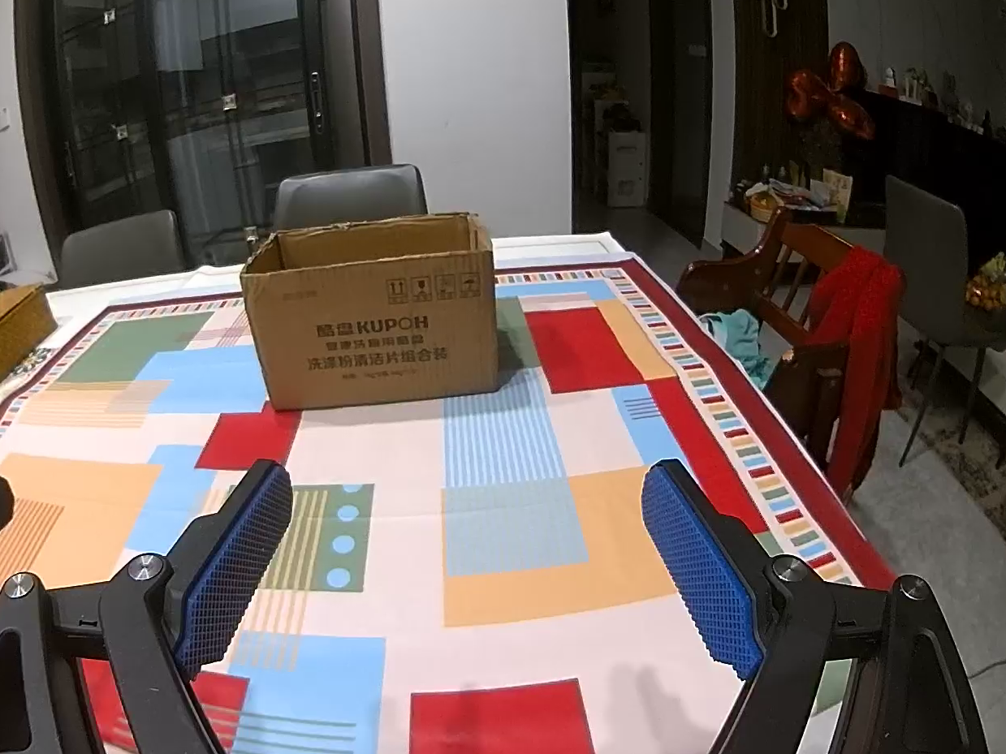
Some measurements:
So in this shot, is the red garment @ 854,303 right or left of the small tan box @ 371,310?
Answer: right
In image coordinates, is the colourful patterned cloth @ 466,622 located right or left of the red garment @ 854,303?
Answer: left
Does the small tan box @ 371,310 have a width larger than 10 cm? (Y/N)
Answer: Y
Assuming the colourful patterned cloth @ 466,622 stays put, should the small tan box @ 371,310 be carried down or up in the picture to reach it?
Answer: down
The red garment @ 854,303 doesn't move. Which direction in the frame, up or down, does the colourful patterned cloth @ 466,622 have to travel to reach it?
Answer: up
